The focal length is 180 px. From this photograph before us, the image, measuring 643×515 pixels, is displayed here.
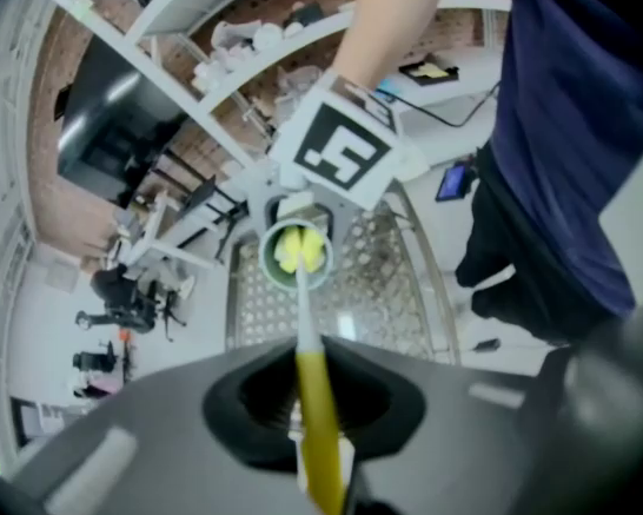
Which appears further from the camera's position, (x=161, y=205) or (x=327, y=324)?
(x=161, y=205)

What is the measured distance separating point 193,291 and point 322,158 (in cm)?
212.1

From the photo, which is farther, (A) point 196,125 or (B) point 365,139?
(A) point 196,125

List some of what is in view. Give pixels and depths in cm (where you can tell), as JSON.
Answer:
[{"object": "cup", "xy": [299, 252], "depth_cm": 19.1}, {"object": "brush", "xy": [317, 420]}]

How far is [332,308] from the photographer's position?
1.363 ft

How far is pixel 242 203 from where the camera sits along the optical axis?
1.669 m

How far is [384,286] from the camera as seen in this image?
390 millimetres

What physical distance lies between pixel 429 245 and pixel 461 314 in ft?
2.387

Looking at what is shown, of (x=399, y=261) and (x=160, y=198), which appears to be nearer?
(x=399, y=261)

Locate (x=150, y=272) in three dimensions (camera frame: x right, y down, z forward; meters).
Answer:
(-1.836, 0.192, 1.416)

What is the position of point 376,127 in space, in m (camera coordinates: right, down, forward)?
(0.033, -0.074, 0.086)

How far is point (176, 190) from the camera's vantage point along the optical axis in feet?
4.208

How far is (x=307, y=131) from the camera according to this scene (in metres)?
0.093

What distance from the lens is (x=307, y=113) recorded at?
8.3 cm

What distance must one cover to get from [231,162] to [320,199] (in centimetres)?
156.2

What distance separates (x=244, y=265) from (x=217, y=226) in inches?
59.99

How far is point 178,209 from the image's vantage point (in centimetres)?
139.9

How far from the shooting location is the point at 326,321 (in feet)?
1.342
